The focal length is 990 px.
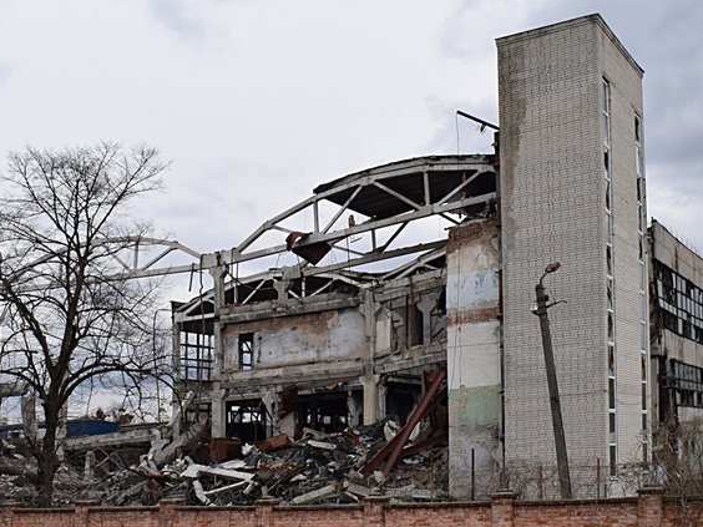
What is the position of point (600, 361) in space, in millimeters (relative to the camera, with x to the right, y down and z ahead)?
(7253, 2877, 29278)

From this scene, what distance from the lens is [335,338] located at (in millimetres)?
40739

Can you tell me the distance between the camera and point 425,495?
2951 cm

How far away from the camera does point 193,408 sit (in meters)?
44.7

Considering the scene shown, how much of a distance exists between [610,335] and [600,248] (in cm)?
264

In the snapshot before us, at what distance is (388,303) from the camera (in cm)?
3915

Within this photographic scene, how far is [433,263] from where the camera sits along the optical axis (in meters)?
40.7

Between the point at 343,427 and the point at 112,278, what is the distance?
66.6 ft

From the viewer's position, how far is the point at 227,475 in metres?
32.5

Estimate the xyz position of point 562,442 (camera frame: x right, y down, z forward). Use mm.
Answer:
(4425, 3765, 20995)

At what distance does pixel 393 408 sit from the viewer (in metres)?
42.6

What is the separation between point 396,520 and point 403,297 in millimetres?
21695

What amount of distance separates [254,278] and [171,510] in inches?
963

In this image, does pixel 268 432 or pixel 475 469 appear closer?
pixel 475 469

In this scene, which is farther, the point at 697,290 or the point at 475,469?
the point at 697,290

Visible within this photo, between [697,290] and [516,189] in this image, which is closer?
[516,189]

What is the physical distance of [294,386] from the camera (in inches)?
1638

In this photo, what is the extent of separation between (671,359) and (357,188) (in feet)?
42.3

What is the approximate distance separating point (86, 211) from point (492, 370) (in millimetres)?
13581

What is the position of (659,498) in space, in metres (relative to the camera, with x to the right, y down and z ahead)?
(4.83, 3.69, 15.74)

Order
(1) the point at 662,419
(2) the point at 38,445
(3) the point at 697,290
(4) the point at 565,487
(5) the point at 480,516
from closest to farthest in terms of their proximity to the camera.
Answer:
1. (5) the point at 480,516
2. (4) the point at 565,487
3. (2) the point at 38,445
4. (1) the point at 662,419
5. (3) the point at 697,290

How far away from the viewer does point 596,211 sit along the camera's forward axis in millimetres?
30080

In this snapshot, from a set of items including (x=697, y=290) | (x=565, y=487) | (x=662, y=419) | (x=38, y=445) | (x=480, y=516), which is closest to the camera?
(x=480, y=516)
